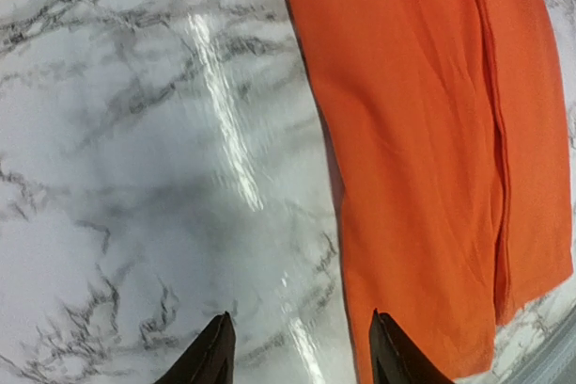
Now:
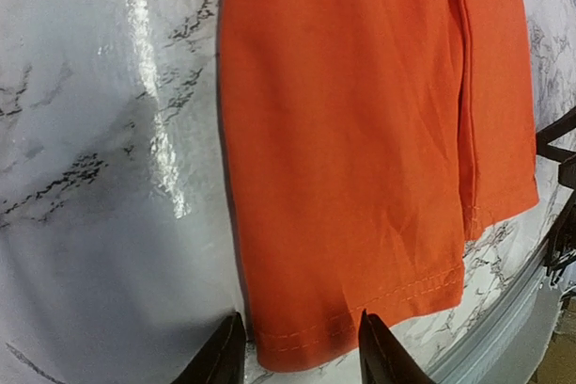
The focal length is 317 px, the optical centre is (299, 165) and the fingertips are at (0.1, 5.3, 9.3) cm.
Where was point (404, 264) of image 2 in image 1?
[452, 351]
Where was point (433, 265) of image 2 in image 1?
[472, 349]
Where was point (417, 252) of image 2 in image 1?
[460, 344]
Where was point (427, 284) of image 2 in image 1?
[467, 360]
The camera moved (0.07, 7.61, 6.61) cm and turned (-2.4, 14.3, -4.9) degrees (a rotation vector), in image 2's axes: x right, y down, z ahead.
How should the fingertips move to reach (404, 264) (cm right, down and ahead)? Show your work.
In image 1: (452, 351)
Lens distortion: too large to triangulate
Estimated depth ≈ 12.1 cm
Right of the camera ≈ 4.3 cm
Down from the camera ≈ 4.1 cm
From the fingertips = (right, down, depth) - fingertips = (4.3, 4.1, 12.1) - (0.1, 5.3, 9.3) = (4.2, -1.2, 2.8) cm
Between the fingers? no
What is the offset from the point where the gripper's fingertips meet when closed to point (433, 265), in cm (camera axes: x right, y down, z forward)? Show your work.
In image 1: (472, 349)
Lens distortion: too large to triangulate
Estimated depth ≈ 12.8 cm
Right of the camera ≈ 6.0 cm
Down from the camera ≈ 4.5 cm
From the fingertips = (right, down, depth) - fingertips = (6.0, 4.5, 12.8) - (0.1, 5.3, 9.3) = (5.9, -0.8, 3.5) cm
Between the fingers? no
